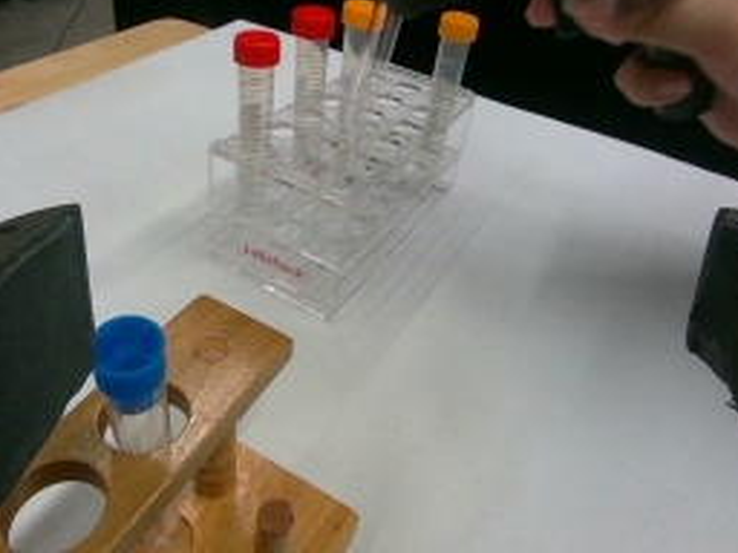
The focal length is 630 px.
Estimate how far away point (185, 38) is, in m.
0.649
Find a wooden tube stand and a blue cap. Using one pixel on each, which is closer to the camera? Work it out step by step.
Wooden tube stand: at (226, 352), depth ≈ 18.4 cm
Blue cap: at (131, 338), depth ≈ 13.9 cm
Depths: 13.9 < 18.4
Answer: blue cap
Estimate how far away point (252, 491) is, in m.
0.223
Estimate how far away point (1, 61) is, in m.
1.917
